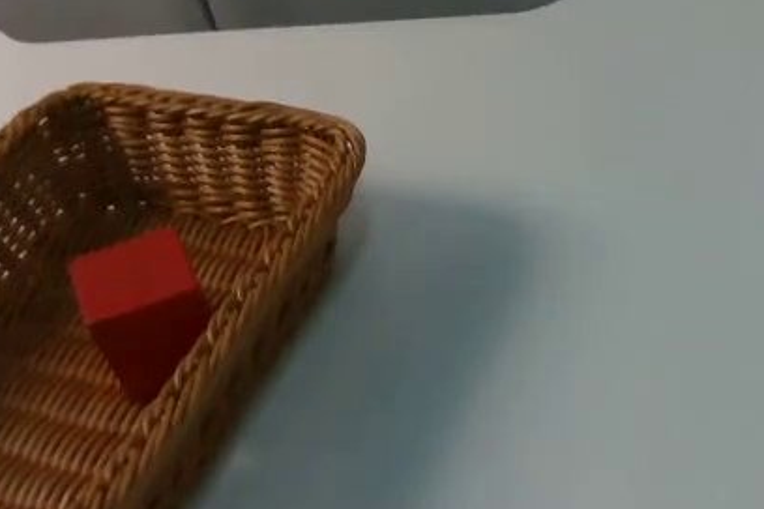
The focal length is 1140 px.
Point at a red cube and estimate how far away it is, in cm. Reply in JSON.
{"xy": [143, 305], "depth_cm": 50.6}
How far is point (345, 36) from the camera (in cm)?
73.0
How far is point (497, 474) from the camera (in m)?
0.489
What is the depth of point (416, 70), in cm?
69.9
